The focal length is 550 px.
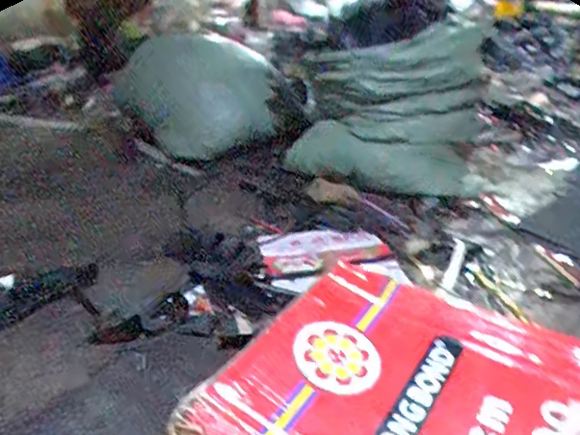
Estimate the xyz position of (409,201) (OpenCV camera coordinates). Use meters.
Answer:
(0.355, -0.047, 1.615)

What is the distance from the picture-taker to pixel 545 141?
2087 mm

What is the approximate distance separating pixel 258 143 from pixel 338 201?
1.531ft

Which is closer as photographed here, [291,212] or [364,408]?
[364,408]

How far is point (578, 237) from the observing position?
1486 mm

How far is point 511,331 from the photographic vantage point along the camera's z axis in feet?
1.443

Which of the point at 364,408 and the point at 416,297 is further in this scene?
the point at 416,297

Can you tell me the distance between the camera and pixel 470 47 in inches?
63.05

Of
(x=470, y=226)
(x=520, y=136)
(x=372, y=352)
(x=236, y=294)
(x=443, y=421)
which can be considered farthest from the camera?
(x=520, y=136)

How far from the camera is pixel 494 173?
6.000 feet

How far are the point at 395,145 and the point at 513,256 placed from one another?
48.3 centimetres

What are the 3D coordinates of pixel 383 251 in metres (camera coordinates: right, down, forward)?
(0.248, 0.090, 1.440)

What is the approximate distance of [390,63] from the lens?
1577mm

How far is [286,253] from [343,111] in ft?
1.723

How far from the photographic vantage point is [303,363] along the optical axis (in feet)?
1.315

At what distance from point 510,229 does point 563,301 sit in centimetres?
34.5

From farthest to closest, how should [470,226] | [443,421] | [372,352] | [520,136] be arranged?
1. [520,136]
2. [470,226]
3. [372,352]
4. [443,421]

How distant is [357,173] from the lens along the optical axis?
164.7cm

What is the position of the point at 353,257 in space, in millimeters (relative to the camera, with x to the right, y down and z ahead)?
(163, 103, 1411)

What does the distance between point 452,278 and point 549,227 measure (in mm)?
411

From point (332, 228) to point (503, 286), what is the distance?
459 millimetres

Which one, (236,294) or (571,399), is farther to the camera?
(236,294)

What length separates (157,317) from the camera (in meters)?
1.160
